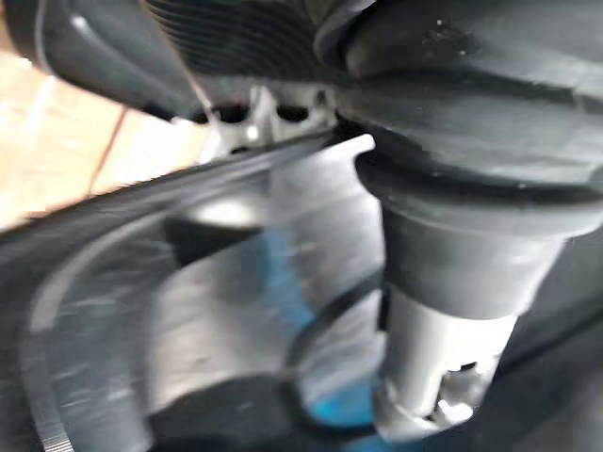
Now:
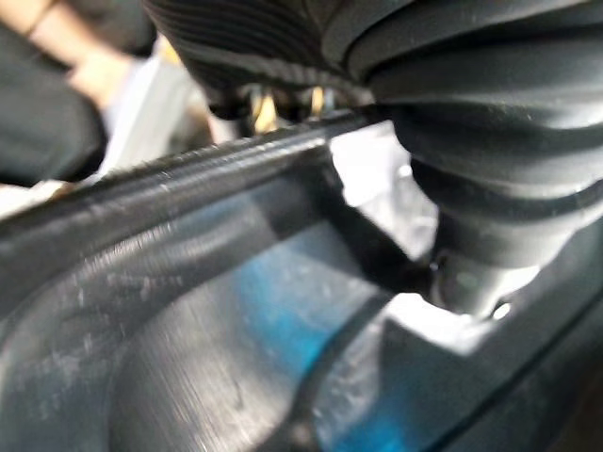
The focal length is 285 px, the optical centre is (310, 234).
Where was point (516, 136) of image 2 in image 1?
on the gripper
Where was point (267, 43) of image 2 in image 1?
on the gripper
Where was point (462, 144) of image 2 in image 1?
on the gripper
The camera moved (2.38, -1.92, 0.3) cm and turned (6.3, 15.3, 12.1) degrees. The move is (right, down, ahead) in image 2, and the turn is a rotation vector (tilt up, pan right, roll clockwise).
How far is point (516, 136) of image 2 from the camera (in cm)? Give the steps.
Match in image 1: it moves with the camera, so can't triangulate
Depth by eye ≈ 5.2 cm
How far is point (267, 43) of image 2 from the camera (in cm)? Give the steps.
Match in image 1: it moves with the camera, so can't triangulate
Depth by eye ≈ 6.9 cm
